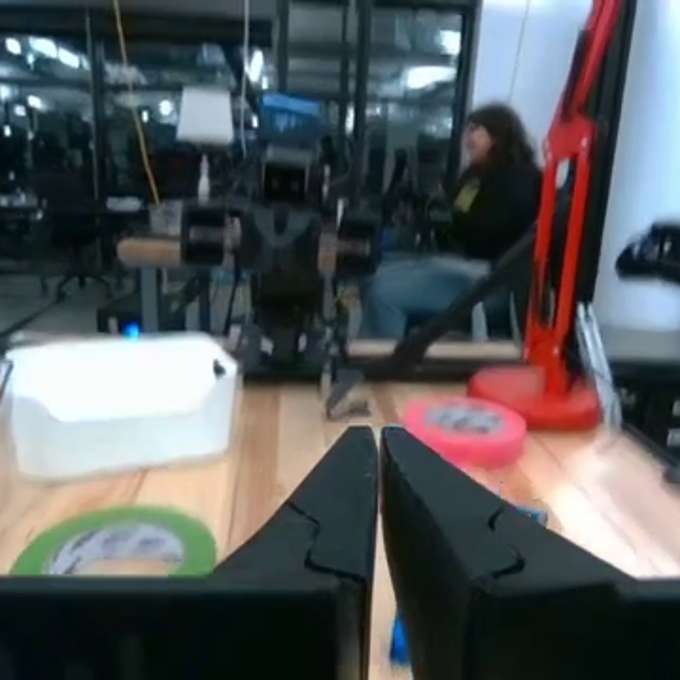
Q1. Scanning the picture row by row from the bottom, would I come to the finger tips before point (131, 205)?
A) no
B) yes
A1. B

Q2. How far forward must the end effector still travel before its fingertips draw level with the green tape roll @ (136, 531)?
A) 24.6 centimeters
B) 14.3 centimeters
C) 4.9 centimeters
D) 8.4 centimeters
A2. A

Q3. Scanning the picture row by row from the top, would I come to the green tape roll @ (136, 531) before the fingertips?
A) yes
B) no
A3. B

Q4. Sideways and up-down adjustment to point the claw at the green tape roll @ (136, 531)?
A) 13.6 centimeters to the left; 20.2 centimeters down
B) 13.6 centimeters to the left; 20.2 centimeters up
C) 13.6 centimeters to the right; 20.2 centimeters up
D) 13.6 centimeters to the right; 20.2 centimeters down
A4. A

